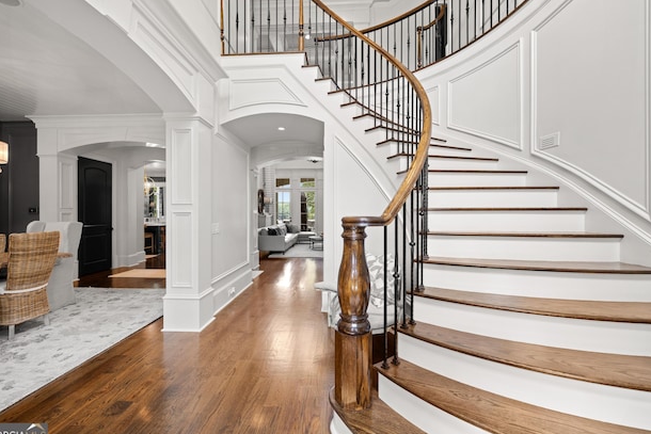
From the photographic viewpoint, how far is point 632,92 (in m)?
2.05

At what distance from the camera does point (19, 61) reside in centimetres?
323

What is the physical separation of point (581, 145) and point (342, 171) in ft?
7.31

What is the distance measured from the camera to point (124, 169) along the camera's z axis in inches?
271

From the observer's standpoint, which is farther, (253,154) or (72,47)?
(253,154)

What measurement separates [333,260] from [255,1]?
241 inches

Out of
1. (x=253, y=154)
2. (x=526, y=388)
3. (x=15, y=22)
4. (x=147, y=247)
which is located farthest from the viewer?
(x=147, y=247)

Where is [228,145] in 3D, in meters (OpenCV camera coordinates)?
(-1.36, -1.00, 4.34)

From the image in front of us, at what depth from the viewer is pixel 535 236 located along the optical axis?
210cm

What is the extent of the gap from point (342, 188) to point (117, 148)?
568 cm

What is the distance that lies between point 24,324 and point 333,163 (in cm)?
379

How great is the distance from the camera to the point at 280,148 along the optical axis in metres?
5.79

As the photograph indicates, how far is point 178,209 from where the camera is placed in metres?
3.29

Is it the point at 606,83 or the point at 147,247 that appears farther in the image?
the point at 147,247

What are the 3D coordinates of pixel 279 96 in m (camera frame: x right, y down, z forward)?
(-0.56, -1.45, 3.74)

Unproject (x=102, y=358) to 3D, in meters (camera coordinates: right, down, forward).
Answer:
(-1.86, 1.18, 2.56)

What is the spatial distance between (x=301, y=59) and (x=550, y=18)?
247 cm

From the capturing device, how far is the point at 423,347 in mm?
1647

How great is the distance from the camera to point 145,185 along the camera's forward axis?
9067 millimetres

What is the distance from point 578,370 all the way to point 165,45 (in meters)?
3.41

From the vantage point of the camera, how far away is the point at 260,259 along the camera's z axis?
798cm

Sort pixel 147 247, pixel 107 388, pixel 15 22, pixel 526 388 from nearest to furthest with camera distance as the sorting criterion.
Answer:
pixel 526 388 → pixel 107 388 → pixel 15 22 → pixel 147 247

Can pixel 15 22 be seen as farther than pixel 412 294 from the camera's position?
Yes
